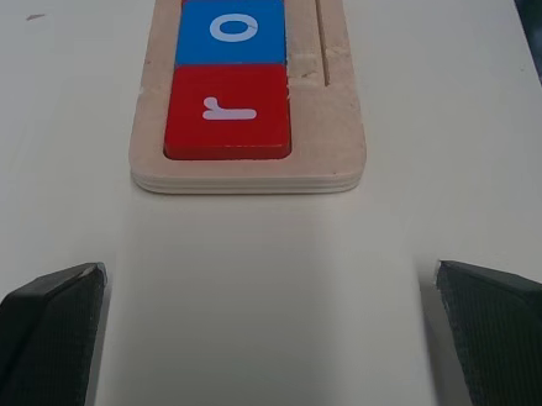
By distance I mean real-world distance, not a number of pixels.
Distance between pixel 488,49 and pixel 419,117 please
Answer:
39 millimeters
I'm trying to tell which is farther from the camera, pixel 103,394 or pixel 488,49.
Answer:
pixel 488,49
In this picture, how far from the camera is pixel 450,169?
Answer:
129 millimeters
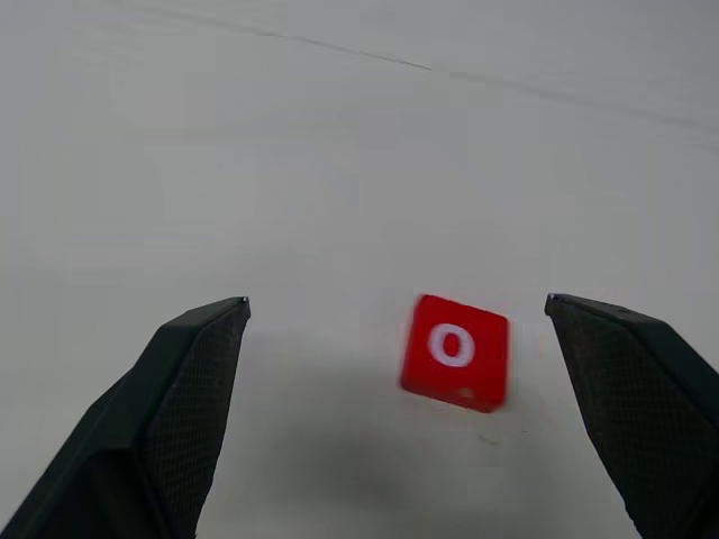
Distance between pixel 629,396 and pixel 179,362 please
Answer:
73 millimeters
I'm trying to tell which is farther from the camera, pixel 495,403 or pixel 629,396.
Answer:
pixel 495,403
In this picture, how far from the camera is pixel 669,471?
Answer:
64 millimeters
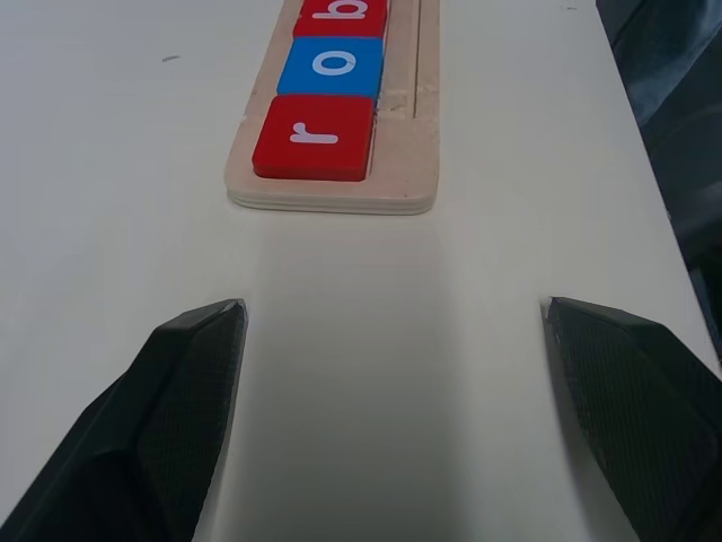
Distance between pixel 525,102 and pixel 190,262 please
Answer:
115 millimeters
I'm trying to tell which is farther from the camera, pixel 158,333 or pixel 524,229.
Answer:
pixel 524,229
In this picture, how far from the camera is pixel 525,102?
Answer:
144 millimeters
